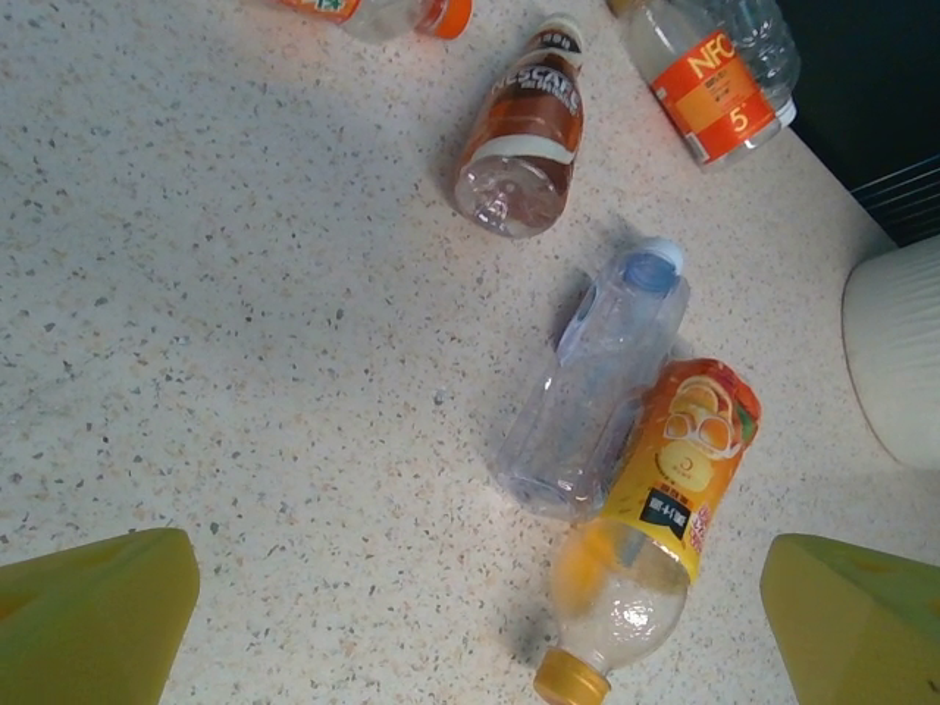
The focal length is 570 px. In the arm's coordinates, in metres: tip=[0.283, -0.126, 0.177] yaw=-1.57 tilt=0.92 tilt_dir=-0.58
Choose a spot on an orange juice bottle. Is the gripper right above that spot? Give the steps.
Orange juice bottle: pixel (661, 514)
Going straight down, the gripper lands at: (238, 524)
Offset right in the picture: about 0.182 m
Offset up in the picture: about 0.004 m
Picture right, in the arm's axes = (cos(yaw), sin(yaw)) = (cos(-1.57), sin(-1.57)) = (0.001, -1.000)
Picture up, in the arm's axes = (-sin(yaw), cos(yaw)) = (1.000, 0.001)
Move = offset right * picture right + offset up * picture up = 0.182 * (0.001, -1.000) + 0.004 * (1.000, 0.001) = (0.004, -0.182) m
Target = tip + move = (0.283, -0.126) + (0.004, -0.182) = (0.287, -0.308) m
Distance to move = sqrt(0.004^2 + (-0.182)^2) = 0.182 m
Lined up (within 0.02 m)? 0.182 >= 0.02, so no
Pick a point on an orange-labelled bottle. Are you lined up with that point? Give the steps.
Orange-labelled bottle: pixel (713, 81)
Going straight down, the gripper lands at: (238, 524)
Offset right in the picture: about 0.276 m
Offset up in the picture: about 0.297 m
Picture right, in the arm's axes = (cos(yaw), sin(yaw)) = (cos(-1.57), sin(-1.57)) = (0.001, -1.000)
Picture up, in the arm's axes = (-sin(yaw), cos(yaw)) = (1.000, 0.001)
Move = offset right * picture right + offset up * picture up = 0.276 * (0.001, -1.000) + 0.297 * (1.000, 0.001) = (0.297, -0.276) m
Target = tip + move = (0.283, -0.126) + (0.297, -0.276) = (0.580, -0.402) m
Distance to move = sqrt(0.297^2 + (-0.276)^2) = 0.405 m
Lined up (within 0.02 m)? 0.405 >= 0.02, so no
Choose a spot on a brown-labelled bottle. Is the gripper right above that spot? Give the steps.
Brown-labelled bottle: pixel (528, 132)
Going straight down, the gripper lands at: (238, 524)
Offset right in the picture: about 0.100 m
Offset up in the picture: about 0.180 m
Picture right, in the arm's axes = (cos(yaw), sin(yaw)) = (cos(-1.57), sin(-1.57)) = (0.001, -1.000)
Picture up, in the arm's axes = (-sin(yaw), cos(yaw)) = (1.000, 0.001)
Move = offset right * picture right + offset up * picture up = 0.100 * (0.001, -1.000) + 0.180 * (1.000, 0.001) = (0.180, -0.100) m
Target = tip + move = (0.283, -0.126) + (0.180, -0.100) = (0.463, -0.226) m
Distance to move = sqrt(0.180^2 + (-0.100)^2) = 0.206 m
Lined up (within 0.02 m)? 0.206 >= 0.02, so no
